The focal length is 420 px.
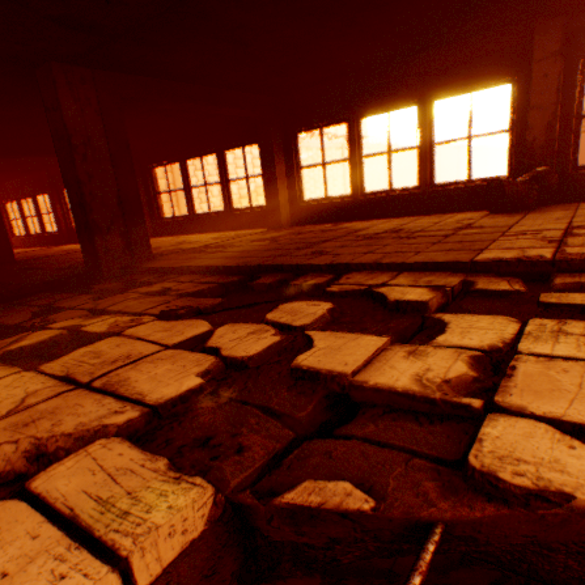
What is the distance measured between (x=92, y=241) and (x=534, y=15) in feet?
23.2

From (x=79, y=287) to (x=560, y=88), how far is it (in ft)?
25.3

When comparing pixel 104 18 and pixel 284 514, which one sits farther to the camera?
pixel 104 18

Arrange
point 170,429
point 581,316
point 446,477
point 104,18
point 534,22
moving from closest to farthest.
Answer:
1. point 446,477
2. point 170,429
3. point 581,316
4. point 104,18
5. point 534,22

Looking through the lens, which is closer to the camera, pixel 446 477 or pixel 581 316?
pixel 446 477

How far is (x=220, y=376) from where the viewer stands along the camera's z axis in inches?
80.1

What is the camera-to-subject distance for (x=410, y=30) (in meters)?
6.44

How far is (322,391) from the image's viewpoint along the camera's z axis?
1820 mm

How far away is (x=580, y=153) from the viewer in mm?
26251

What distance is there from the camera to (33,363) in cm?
259

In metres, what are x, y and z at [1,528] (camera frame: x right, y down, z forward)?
(-0.75, 0.61, 0.97)

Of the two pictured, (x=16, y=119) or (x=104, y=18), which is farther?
(x=16, y=119)

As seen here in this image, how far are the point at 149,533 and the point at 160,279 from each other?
4.50 metres

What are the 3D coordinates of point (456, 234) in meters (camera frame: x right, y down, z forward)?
(1.90, -0.64, 5.17)

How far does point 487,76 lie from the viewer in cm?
741

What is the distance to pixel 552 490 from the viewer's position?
3.52 feet

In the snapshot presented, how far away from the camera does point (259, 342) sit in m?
2.32

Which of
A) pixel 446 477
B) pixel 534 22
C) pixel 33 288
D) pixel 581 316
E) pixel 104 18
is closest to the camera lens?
pixel 446 477

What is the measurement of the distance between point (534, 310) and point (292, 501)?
2146mm

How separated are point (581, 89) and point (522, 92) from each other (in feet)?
2.50

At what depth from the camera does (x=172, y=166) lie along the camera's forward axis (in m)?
50.7

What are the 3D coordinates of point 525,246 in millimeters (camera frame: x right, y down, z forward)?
(2028, -377, 3897)

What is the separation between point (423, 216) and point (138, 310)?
19.9 feet
